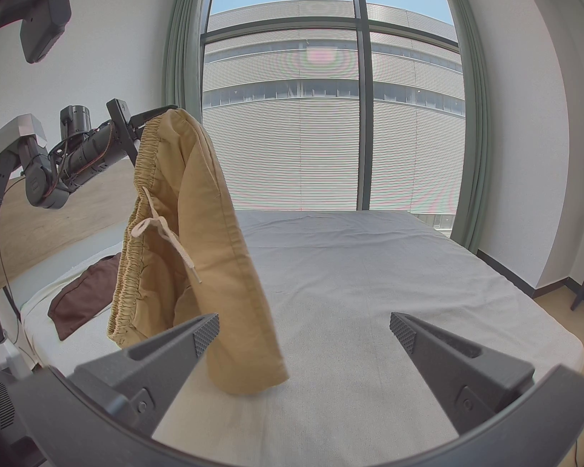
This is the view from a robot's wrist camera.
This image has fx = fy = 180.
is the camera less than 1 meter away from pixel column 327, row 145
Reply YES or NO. NO
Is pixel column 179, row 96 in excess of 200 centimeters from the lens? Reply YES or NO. NO
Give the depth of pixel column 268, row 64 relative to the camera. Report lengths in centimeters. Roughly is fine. around 117 centimeters
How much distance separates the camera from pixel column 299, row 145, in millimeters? around 1392 millimeters
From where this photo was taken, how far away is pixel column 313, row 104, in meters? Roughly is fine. around 1.27 meters
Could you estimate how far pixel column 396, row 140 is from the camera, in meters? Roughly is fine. around 1.22 meters
